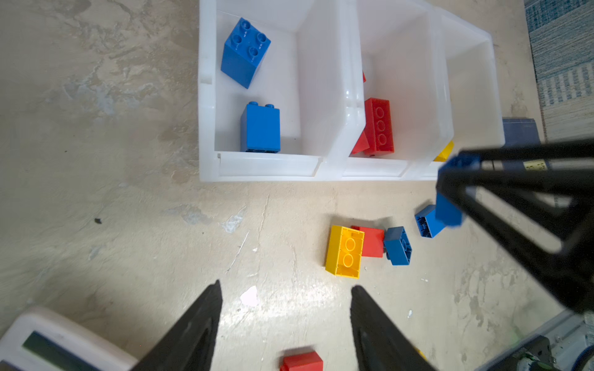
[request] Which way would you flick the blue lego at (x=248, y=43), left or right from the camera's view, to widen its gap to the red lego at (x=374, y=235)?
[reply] left
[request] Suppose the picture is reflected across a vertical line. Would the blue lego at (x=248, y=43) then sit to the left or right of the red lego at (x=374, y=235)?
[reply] right
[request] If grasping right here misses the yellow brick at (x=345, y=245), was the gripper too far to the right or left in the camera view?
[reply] left
